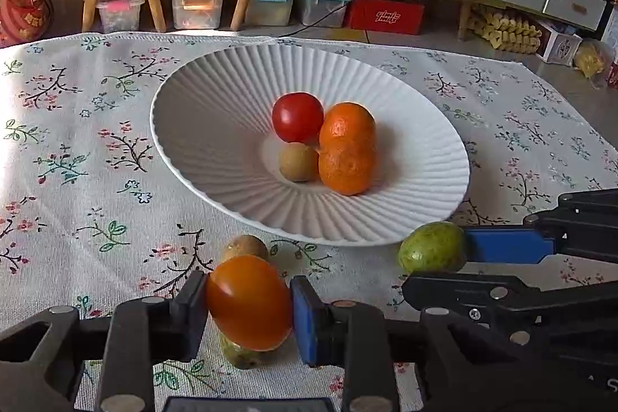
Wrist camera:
**Question:** The orange-coloured round fruit seen at [249, 303] less wide than 5 centimeters? (yes/no)
**Answer:** yes

**Question:** quick check: the orange-coloured round fruit seen at [249, 303] or the green fruit seen at [435, 247] closer to cam?
**Answer:** the orange-coloured round fruit

